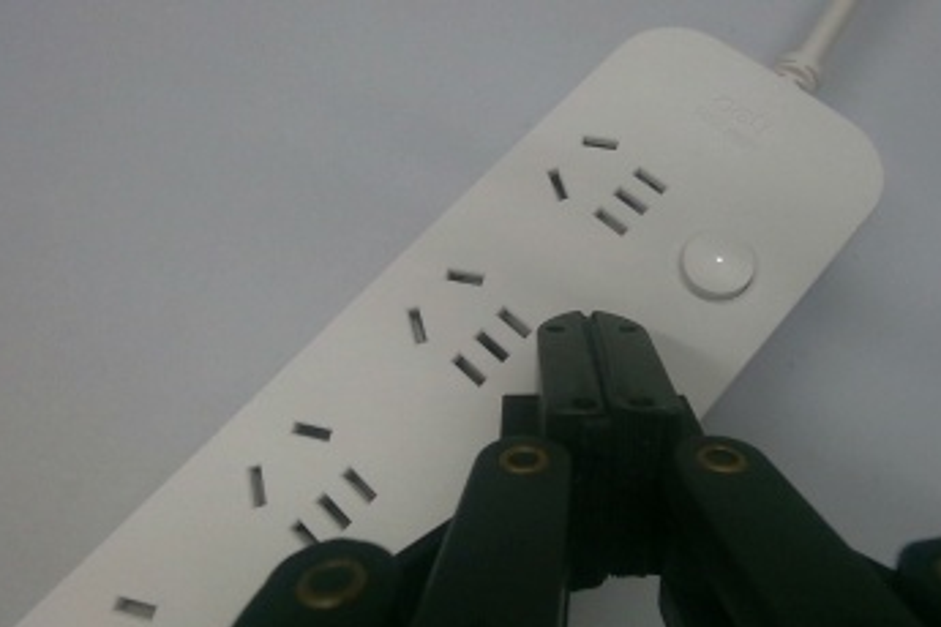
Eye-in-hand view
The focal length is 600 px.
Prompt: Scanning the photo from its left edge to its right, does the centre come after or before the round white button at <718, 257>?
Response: before

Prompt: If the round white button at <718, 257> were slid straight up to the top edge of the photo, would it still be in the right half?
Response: yes

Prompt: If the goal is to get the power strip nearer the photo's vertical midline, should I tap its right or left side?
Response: right

